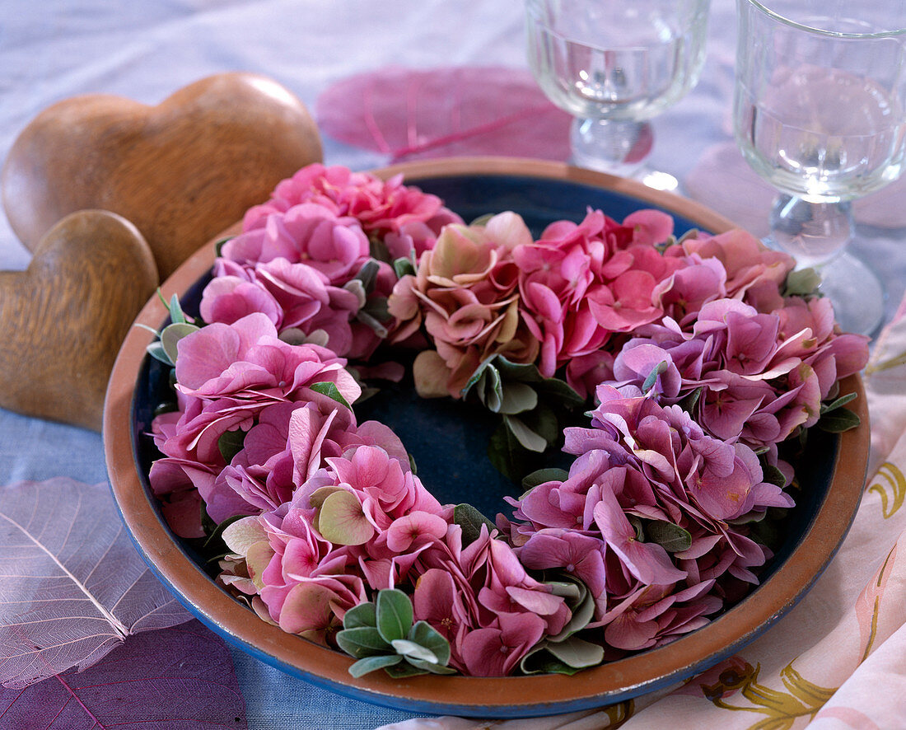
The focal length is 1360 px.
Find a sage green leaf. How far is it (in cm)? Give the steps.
Position in the image: (544, 663)
Endpoints: (522, 658), (581, 670)
Size in the image = sqrt((581 - 522)**2 + (670 - 658)**2) = 60 px
Actual size ~ 2.2 cm
Depth = focal length * actual size / size in the image = 1360 * 2.2 / 60 = 49.9 cm
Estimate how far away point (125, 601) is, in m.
0.572
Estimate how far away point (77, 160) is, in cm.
69.9
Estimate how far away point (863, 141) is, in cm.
63.5
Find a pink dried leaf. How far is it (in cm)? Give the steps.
Position in the image: (445, 114)
Endpoints: (316, 106), (568, 120)
Size in the image = sqrt((568 - 316)**2 + (120 - 106)**2) = 252 px
Actual size ~ 15.5 cm
Depth = focal length * actual size / size in the image = 1360 * 15.5 / 252 = 83.7 cm
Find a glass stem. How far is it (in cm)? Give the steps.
Position in the image: (610, 144)
Endpoints: (570, 142), (651, 147)
Size in the image = sqrt((651 - 570)**2 + (147 - 142)**2) = 81 px
Actual size ~ 4.6 cm
Depth = focal length * actual size / size in the image = 1360 * 4.6 / 81 = 77.2 cm
